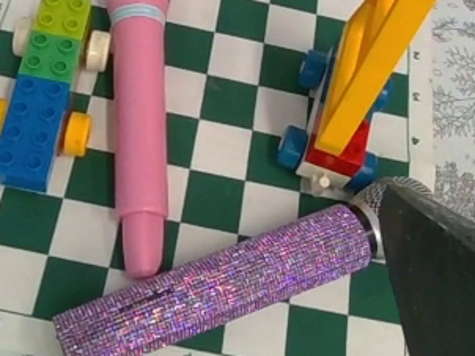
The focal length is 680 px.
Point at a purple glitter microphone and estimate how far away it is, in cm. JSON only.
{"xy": [173, 304], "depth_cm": 36.2}
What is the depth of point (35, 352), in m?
0.376
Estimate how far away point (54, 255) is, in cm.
40.2
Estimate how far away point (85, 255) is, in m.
0.405
